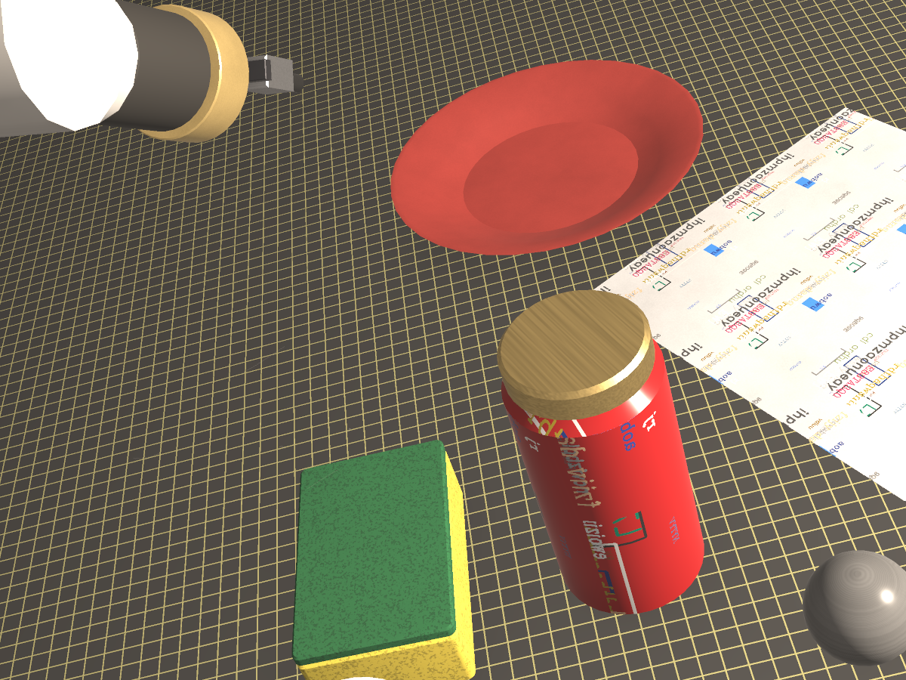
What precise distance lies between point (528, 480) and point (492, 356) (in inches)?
3.74

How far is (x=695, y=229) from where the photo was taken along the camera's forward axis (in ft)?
2.476

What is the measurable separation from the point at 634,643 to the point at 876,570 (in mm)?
110

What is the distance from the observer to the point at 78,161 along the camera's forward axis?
998 mm

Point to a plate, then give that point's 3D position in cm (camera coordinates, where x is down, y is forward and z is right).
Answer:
(546,157), at (-11.5, 83.7, 5.9)

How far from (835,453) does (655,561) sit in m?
0.118

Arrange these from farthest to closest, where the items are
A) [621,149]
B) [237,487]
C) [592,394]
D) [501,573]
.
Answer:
[621,149]
[237,487]
[501,573]
[592,394]

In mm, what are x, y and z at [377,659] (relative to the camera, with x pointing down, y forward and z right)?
(135, 561, -32)

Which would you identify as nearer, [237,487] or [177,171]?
[237,487]

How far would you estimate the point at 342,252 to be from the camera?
0.827 m

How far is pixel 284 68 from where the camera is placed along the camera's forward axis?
0.753 metres

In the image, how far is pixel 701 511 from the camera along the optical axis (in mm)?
610

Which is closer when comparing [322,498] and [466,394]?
[322,498]

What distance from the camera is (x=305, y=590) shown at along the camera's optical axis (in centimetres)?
58.5

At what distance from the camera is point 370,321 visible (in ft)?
2.531

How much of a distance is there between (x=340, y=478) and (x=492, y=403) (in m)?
0.105

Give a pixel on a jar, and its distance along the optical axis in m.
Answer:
(602, 449), 0.502 m

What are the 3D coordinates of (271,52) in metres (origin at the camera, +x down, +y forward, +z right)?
(-0.226, 1.043, -0.143)

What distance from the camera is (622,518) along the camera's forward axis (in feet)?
1.737
